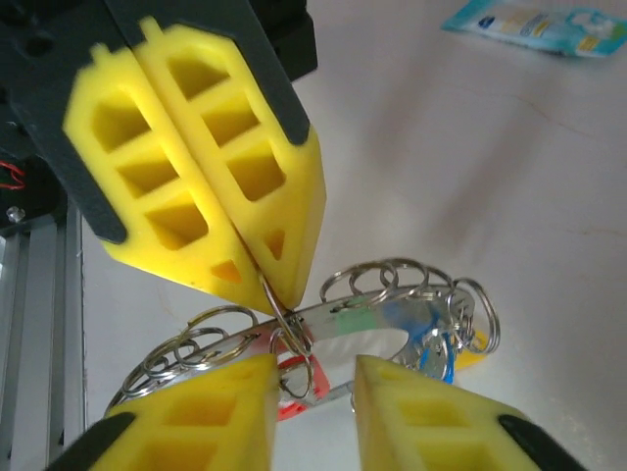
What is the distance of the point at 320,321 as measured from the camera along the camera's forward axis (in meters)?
0.105

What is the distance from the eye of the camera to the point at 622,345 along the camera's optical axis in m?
0.222

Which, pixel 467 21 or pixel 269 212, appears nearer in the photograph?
pixel 269 212

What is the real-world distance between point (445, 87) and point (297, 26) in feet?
0.979

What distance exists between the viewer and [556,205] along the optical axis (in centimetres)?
28.4

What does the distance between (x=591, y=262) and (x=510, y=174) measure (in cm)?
8.9

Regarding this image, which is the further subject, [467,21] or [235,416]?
[467,21]

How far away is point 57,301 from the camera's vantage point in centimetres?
28.0

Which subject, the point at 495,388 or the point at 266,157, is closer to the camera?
the point at 266,157

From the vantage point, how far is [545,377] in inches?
8.53

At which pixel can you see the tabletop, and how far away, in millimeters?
(509,146), 324 millimeters

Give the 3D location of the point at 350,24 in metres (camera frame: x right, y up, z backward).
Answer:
(0.048, 0.262, -0.474)

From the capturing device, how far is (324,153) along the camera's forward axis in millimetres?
342

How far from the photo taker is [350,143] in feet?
1.136

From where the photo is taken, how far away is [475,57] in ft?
1.327

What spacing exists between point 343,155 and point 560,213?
0.174 metres

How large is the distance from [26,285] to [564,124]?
1.510 ft

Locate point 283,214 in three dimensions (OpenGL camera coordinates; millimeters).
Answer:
(-6, 5, -84)
